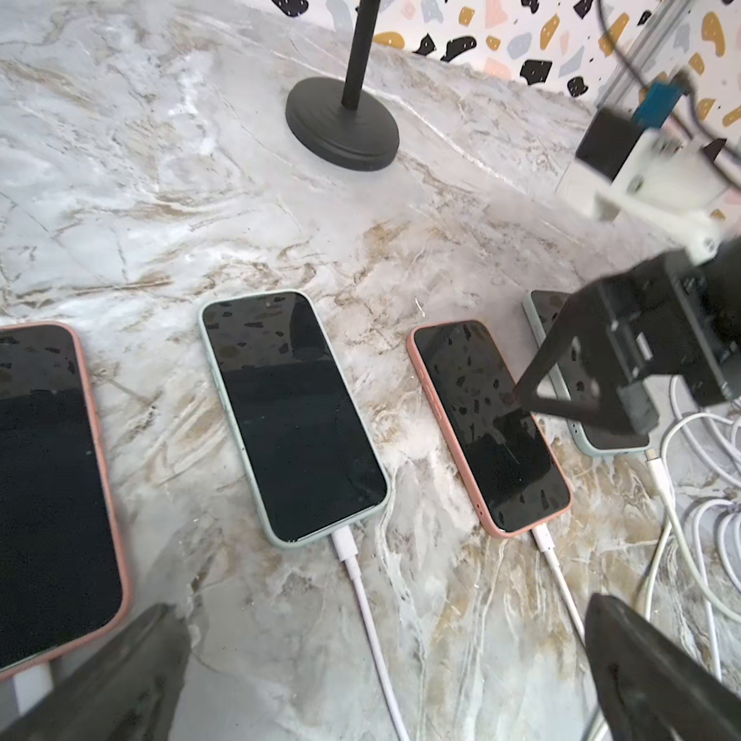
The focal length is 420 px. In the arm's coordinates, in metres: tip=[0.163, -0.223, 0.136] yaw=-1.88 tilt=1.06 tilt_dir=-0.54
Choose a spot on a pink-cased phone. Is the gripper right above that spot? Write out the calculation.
Pink-cased phone: at (411, 343)
Spot straight below the gripper: (286, 639)
Offset right in the picture ≈ 0.067 m
Offset up in the picture ≈ 0.172 m
Picture right, in the arm's axes = (cos(yaw), sin(yaw)) = (cos(-1.88), sin(-1.88)) = (-0.304, -0.953)
Picture up, in the arm's axes = (-sin(yaw), cos(yaw)) = (0.953, -0.304)
Move = offset right × picture right + offset up × picture up = 0.067 × (-0.304, -0.953) + 0.172 × (0.953, -0.304) = (0.144, -0.116) m
Target = tip + move = (0.163, -0.223) + (0.144, -0.116) = (0.307, -0.339) m
Length of the move = √(0.144² + (-0.116)²) = 0.185 m
Lined up (within 0.02 m)? 0.185 ≥ 0.02, so no
